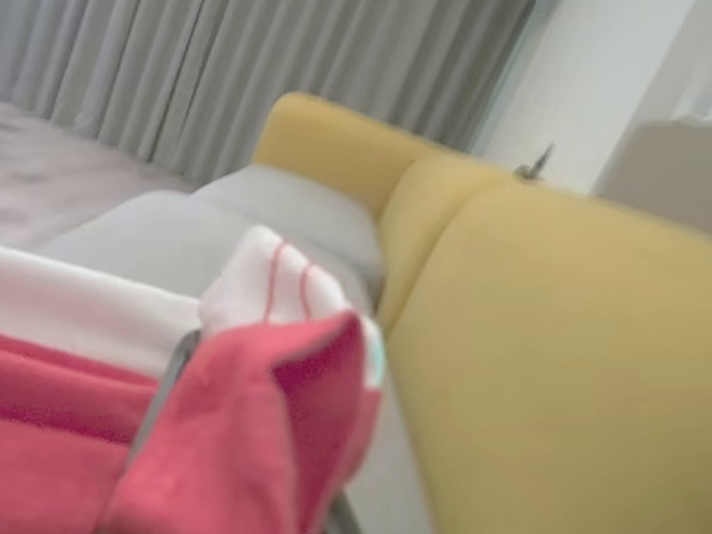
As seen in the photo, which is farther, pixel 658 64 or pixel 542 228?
pixel 658 64

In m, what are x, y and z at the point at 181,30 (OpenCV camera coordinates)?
(-0.938, -1.280, 3.428)

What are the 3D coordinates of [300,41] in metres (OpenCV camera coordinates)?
(-0.300, -1.190, 3.467)

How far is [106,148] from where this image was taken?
3417mm

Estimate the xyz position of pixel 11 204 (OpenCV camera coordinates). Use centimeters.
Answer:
(-110.2, -20.6, 192.2)

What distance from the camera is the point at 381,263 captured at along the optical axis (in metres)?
1.79

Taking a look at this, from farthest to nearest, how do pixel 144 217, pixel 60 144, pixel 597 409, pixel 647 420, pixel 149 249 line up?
pixel 60 144 → pixel 144 217 → pixel 149 249 → pixel 597 409 → pixel 647 420

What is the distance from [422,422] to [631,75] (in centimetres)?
121.9

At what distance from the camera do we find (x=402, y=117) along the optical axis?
11.704 ft

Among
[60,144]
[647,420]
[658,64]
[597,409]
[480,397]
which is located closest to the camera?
[647,420]

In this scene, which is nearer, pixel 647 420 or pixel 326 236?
pixel 647 420

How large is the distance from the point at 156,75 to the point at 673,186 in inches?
111.48

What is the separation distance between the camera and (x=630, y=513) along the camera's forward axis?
474mm

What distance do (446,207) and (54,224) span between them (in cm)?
119.8

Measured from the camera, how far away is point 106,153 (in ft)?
10.78

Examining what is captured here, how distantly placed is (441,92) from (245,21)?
1.09 m

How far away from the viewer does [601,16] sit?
7.483 feet

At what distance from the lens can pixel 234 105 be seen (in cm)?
351.7

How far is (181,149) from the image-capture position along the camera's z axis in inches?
139.79

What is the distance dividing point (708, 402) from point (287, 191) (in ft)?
5.83

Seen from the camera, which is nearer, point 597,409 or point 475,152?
point 597,409

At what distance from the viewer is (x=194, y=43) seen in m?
3.45

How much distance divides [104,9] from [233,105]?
0.88 meters
